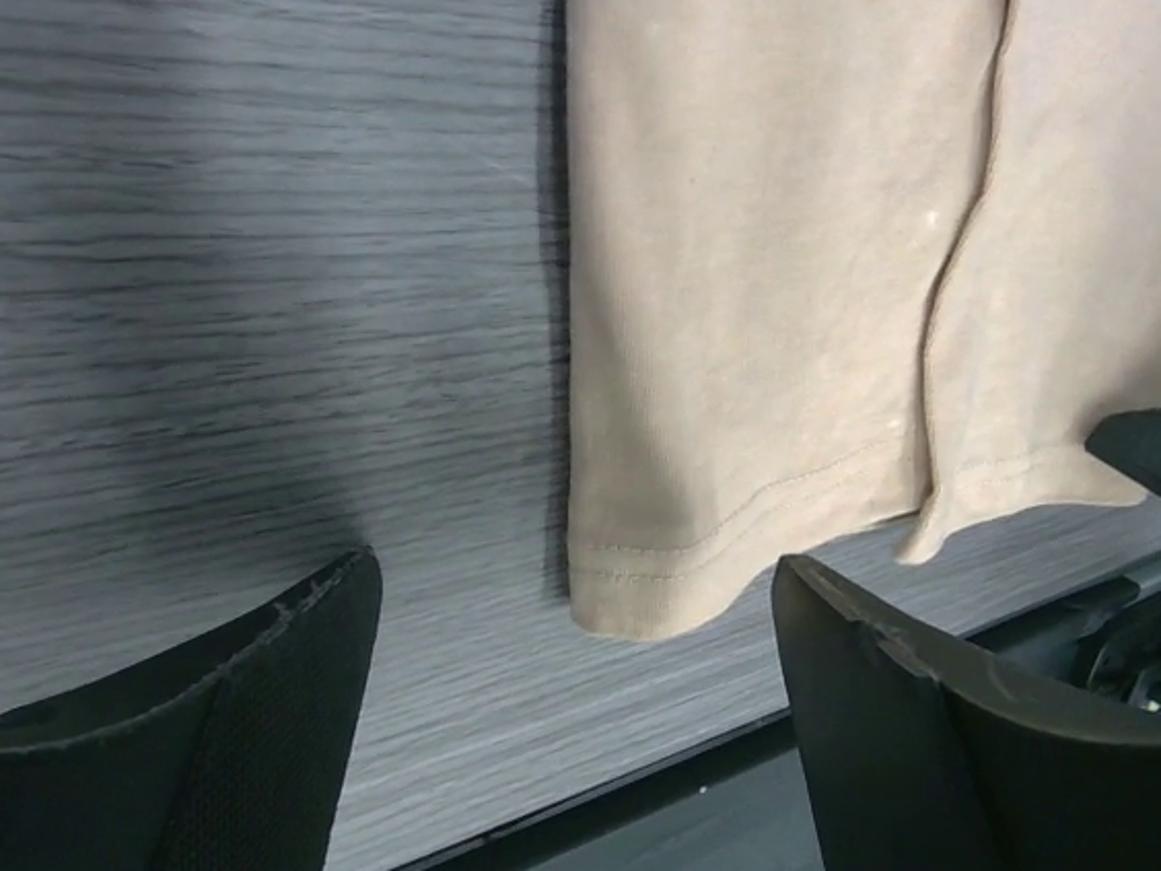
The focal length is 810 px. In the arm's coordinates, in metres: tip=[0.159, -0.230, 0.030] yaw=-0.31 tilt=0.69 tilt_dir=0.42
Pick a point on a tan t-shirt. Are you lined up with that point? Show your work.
Tan t-shirt: at (900, 217)
Going straight down, the gripper lands at: (524, 523)
Error right in the image ≈ 0.097 m
Error up in the image ≈ 0.055 m
Image right, in the arm's axes = (cos(yaw), sin(yaw)) = (cos(-0.31), sin(-0.31)) = (0.952, -0.305)
Image up, in the arm's axes = (-sin(yaw), cos(yaw)) = (0.305, 0.952)
Move = error right * image right + error up * image up = 0.097 * (0.952, -0.305) + 0.055 * (0.305, 0.952) = (0.109, 0.023) m
Goal = tip + move = (0.159, -0.230) + (0.109, 0.023) = (0.268, -0.207) m
Distance to move = sqrt(0.109^2 + 0.023^2) = 0.111 m
Lined up (within 0.02 m)? 0.111 >= 0.02, so no
